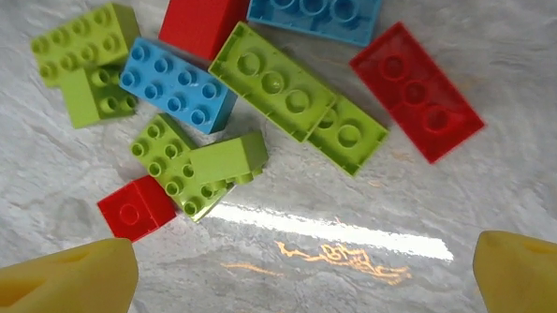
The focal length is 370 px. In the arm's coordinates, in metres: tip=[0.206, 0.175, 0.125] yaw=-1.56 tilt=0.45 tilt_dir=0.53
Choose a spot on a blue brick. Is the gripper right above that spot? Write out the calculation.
Blue brick: pixel (156, 76)
Where the gripper would land: (350, 170)
Offset right in the image: about -0.107 m
Offset up in the image: about 0.053 m
Image right, in the arm's axes = (cos(yaw), sin(yaw)) = (cos(-1.56), sin(-1.56)) = (0.011, -1.000)
Image up, in the arm's axes = (-sin(yaw), cos(yaw)) = (1.000, 0.011)
Move = offset right * image right + offset up * image up = -0.107 * (0.011, -1.000) + 0.053 * (1.000, 0.011) = (0.052, 0.108) m
Goal = tip + move = (0.206, 0.175) + (0.052, 0.108) = (0.258, 0.283) m
Distance to move = sqrt(0.052^2 + 0.108^2) = 0.120 m
Lined up (within 0.02 m)? 0.120 >= 0.02, so no
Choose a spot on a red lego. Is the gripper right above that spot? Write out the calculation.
Red lego: pixel (394, 67)
Where the gripper would land: (350, 170)
Offset right in the image: about 0.023 m
Offset up in the image: about 0.053 m
Image right, in the arm's axes = (cos(yaw), sin(yaw)) = (cos(-1.56), sin(-1.56)) = (0.011, -1.000)
Image up, in the arm's axes = (-sin(yaw), cos(yaw)) = (1.000, 0.011)
Move = offset right * image right + offset up * image up = 0.023 * (0.011, -1.000) + 0.053 * (1.000, 0.011) = (0.053, -0.022) m
Goal = tip + move = (0.206, 0.175) + (0.053, -0.022) = (0.259, 0.153) m
Distance to move = sqrt(0.053^2 + (-0.022)^2) = 0.057 m
Lined up (within 0.02 m)? 0.057 >= 0.02, so no
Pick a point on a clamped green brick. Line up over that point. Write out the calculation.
Clamped green brick: pixel (96, 38)
Where the gripper would land: (350, 170)
Offset right in the image: about -0.146 m
Offset up in the image: about 0.077 m
Image right, in the arm's axes = (cos(yaw), sin(yaw)) = (cos(-1.56), sin(-1.56)) = (0.011, -1.000)
Image up, in the arm's axes = (-sin(yaw), cos(yaw)) = (1.000, 0.011)
Move = offset right * image right + offset up * image up = -0.146 * (0.011, -1.000) + 0.077 * (1.000, 0.011) = (0.075, 0.147) m
Goal = tip + move = (0.206, 0.175) + (0.075, 0.147) = (0.281, 0.322) m
Distance to move = sqrt(0.075^2 + 0.147^2) = 0.165 m
Lined up before the move (within 0.02 m)? 0.165 >= 0.02, so no
